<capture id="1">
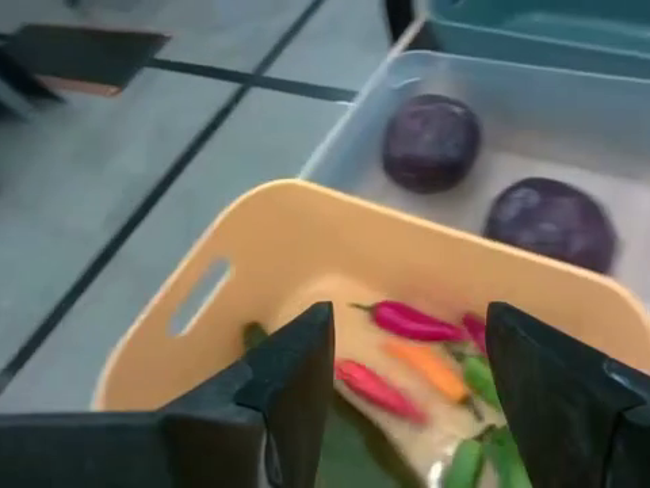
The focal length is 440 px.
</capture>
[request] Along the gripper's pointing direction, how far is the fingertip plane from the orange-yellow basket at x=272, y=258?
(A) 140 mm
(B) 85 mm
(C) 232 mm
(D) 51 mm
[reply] (A) 140 mm
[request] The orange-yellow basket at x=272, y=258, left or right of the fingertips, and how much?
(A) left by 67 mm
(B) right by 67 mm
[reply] (A) left by 67 mm
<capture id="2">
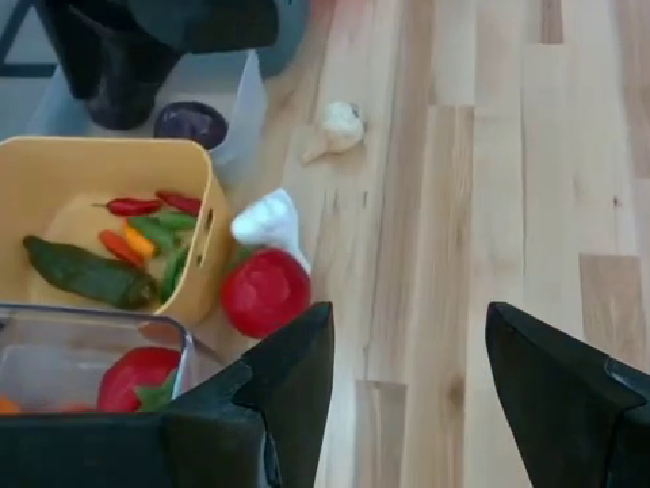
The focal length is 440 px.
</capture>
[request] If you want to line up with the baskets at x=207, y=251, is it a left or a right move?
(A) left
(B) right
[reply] (A) left
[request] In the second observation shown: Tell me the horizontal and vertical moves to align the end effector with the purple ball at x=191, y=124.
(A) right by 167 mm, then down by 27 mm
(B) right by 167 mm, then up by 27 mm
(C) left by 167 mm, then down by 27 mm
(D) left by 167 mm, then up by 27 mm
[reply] (D) left by 167 mm, then up by 27 mm
